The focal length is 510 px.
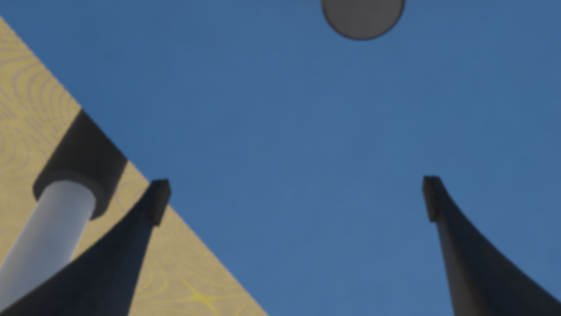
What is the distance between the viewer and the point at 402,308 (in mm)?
836

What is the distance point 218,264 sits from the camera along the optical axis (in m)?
2.007

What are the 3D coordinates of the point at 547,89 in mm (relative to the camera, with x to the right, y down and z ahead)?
(311, -80, 558)

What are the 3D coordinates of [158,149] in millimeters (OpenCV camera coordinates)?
(-147, -11, 639)

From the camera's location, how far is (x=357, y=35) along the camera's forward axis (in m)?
0.398

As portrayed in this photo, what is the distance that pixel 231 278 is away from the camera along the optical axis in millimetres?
2060

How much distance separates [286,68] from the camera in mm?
558

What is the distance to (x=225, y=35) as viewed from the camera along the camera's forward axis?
537 millimetres

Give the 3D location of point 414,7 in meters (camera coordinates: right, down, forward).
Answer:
(0.137, -0.155, 0.505)

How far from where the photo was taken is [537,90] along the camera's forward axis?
56.0 centimetres

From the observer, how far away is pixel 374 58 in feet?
1.787

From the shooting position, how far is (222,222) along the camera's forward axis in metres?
0.717
